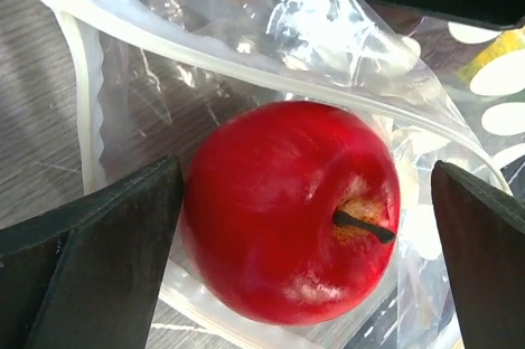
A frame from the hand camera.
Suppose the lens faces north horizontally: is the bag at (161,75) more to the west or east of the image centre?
West.

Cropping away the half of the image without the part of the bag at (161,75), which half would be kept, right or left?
Left.

